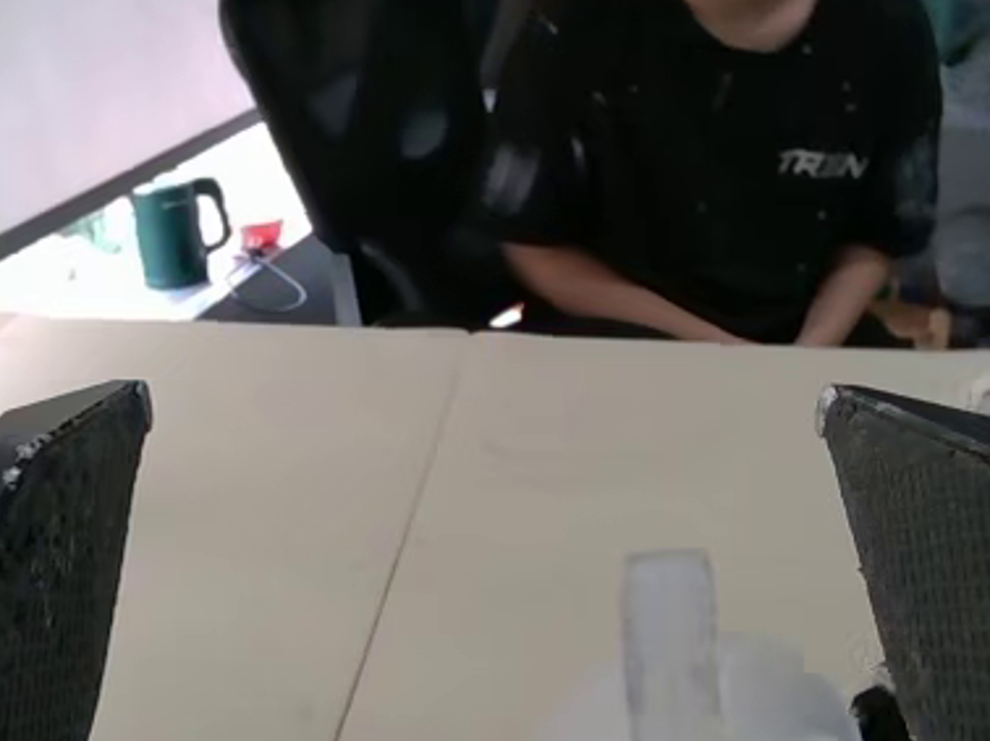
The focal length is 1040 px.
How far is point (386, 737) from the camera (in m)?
0.390
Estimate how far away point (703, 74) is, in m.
0.919
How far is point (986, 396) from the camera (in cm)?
17.3
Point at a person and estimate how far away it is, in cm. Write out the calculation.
Position in the image: (739, 103)
Opposite edges: (545, 20), (930, 31)
Apparent span = sqrt((930 - 545)**2 + (31 - 20)**2) = 385 px
Actual span ~ 34.4 cm
Depth = focal length * actual span / apparent span = 1040 * 34.4 / 385 = 92.9 cm
